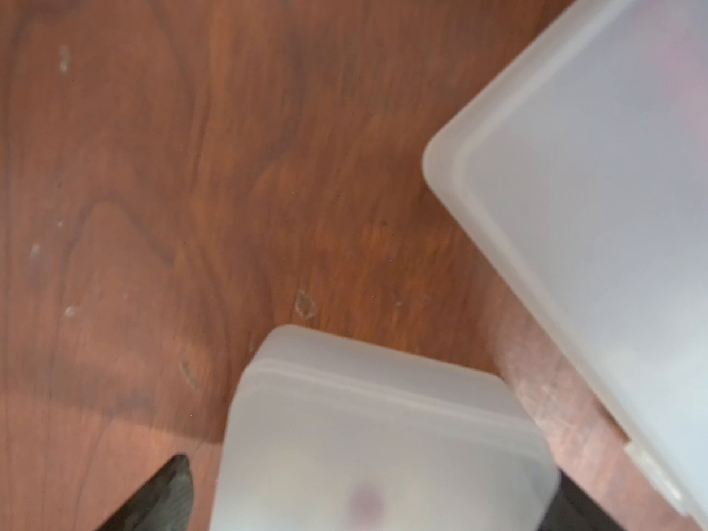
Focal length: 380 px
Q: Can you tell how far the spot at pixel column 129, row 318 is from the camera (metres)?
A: Its depth is about 0.097 metres.
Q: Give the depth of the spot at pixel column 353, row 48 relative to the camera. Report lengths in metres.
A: Depth: 0.077 metres.
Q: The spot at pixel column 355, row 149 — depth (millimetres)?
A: 83 millimetres from the camera.
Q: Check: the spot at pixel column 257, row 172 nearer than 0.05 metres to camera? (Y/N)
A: N.
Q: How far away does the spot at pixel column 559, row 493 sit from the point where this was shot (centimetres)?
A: Around 7.9 centimetres.
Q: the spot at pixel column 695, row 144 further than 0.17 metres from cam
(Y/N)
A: N.
